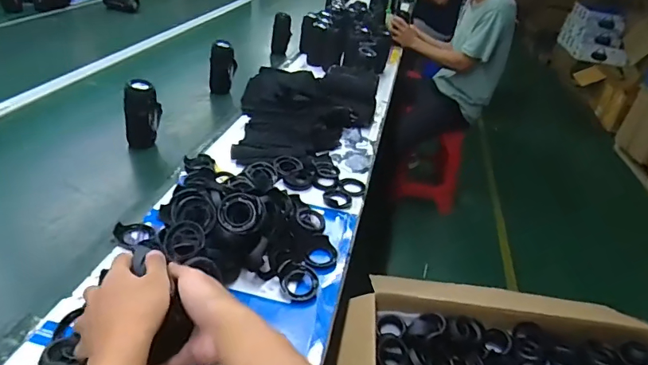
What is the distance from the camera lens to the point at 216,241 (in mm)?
695

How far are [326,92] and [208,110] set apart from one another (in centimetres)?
37.1

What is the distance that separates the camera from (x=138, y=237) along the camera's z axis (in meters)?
0.781

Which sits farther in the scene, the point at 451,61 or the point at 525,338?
the point at 451,61

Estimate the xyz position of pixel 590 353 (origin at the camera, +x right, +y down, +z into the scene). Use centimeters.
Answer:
(48.4, 31.0, 82.2)

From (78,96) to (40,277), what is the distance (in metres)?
0.797

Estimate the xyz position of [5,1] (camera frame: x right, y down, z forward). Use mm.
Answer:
(-1283, -730, 1825)

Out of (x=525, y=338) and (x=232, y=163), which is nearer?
(x=525, y=338)

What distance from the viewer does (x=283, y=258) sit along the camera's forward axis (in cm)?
76.0

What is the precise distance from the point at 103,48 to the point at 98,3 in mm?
220

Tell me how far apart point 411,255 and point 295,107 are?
1.109 m

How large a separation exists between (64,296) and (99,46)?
174.0 cm

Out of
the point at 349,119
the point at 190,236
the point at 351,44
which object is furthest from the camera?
the point at 351,44

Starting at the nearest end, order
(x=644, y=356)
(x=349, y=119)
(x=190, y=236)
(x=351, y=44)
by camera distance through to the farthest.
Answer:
1. (x=190, y=236)
2. (x=644, y=356)
3. (x=349, y=119)
4. (x=351, y=44)

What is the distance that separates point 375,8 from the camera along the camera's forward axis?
2.747 m

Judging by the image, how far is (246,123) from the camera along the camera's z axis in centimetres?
118.1

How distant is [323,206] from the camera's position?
37.15 inches

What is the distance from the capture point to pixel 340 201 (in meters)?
0.935

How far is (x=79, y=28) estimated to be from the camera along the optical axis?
6.528 ft

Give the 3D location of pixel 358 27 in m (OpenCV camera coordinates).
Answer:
(0.131, -0.586, 1.711)

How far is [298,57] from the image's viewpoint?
1.778 m

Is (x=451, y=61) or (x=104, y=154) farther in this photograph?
(x=451, y=61)

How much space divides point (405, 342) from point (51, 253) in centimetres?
61.0
